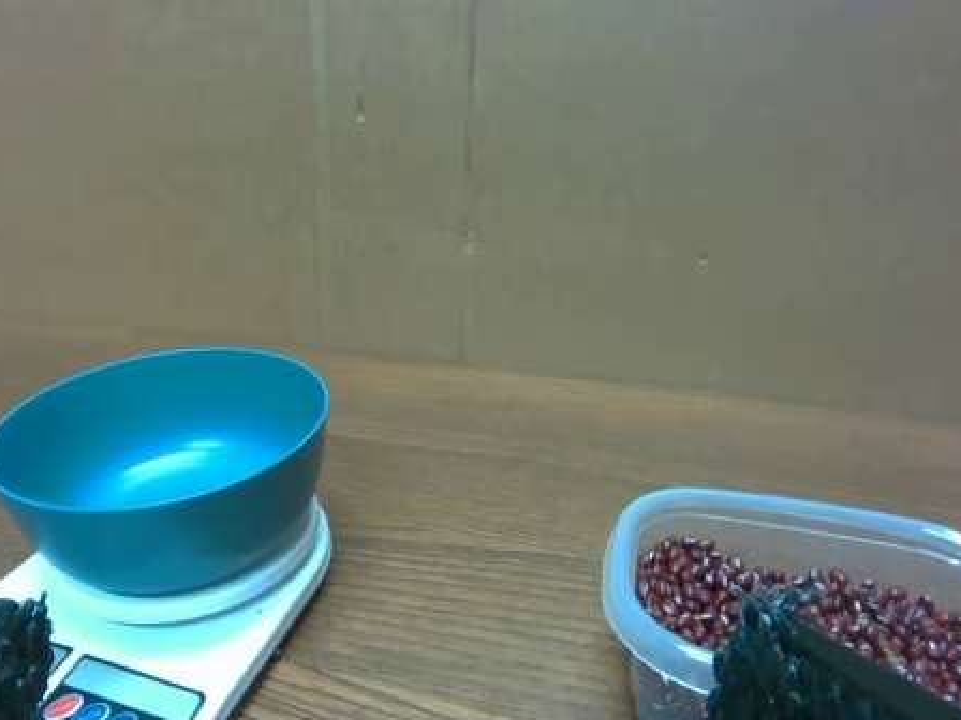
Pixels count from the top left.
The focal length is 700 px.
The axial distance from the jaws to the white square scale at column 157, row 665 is 0.15 m.
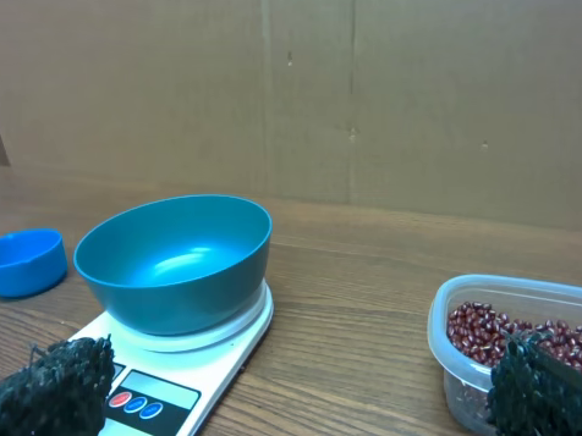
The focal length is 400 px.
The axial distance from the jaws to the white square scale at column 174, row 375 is 0.15 m.
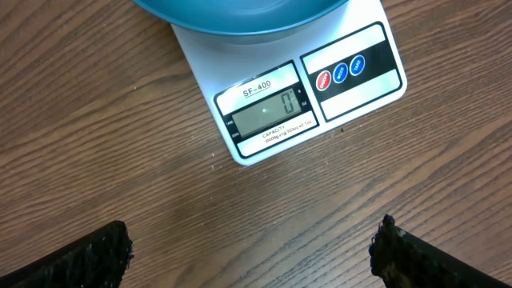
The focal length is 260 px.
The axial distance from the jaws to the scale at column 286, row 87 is 0.13 m.
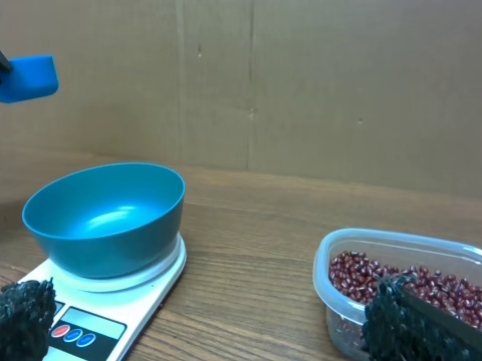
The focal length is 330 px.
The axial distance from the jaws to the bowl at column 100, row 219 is 0.29 m.
